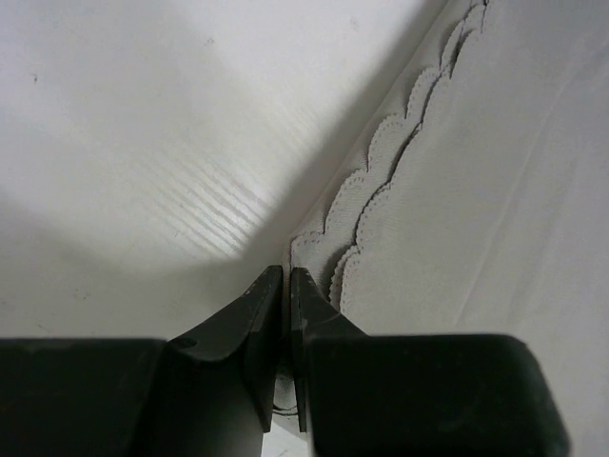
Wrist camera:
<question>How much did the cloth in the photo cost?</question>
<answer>I can't tell the cloth's price from a photo.</answer>
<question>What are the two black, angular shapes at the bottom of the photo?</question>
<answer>Gripper fingers</answer>
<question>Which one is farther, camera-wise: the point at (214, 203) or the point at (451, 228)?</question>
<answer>The point at (451, 228).</answer>
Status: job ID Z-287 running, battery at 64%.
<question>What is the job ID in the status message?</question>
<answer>Z-287</answer>
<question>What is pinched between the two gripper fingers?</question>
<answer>The edge of the pale fabric</answer>
